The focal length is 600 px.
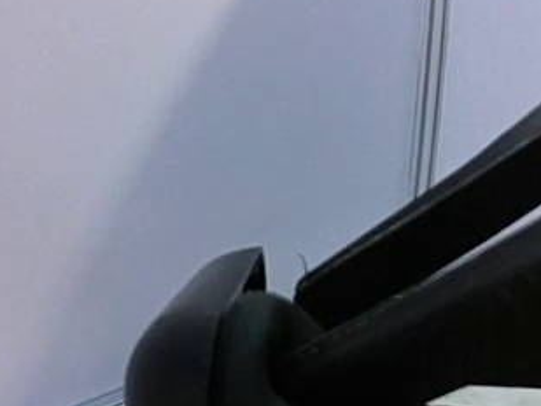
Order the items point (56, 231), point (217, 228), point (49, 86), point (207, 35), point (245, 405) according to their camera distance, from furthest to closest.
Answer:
point (217, 228), point (207, 35), point (56, 231), point (49, 86), point (245, 405)

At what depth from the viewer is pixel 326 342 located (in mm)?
69

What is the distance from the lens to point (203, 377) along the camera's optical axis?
0.07m

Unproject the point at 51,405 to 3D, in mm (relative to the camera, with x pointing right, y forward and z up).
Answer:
(-239, 592, -216)

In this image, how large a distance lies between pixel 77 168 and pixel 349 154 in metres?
0.40

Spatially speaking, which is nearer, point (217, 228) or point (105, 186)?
point (105, 186)

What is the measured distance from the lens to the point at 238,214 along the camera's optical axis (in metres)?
0.71

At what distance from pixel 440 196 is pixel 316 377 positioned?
32 mm

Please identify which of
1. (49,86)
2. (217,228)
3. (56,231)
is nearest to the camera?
(49,86)

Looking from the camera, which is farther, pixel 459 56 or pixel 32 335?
pixel 459 56

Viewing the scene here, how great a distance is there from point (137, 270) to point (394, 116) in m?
0.46

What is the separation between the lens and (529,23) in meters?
0.77

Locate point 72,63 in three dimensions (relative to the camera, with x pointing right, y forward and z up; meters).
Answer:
(-0.185, 0.526, 0.129)

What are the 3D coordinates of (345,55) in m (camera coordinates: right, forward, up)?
(0.098, 0.770, 0.196)

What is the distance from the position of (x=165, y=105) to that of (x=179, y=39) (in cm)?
7.0

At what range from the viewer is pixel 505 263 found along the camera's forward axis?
0.189ft

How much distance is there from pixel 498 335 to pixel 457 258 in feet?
0.09

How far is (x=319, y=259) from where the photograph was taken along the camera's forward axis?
840mm

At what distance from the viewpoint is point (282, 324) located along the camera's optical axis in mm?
75

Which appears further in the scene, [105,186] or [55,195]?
[105,186]

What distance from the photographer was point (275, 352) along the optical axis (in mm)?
71

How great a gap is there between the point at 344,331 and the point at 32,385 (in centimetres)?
59.1

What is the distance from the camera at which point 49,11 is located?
49.5 cm
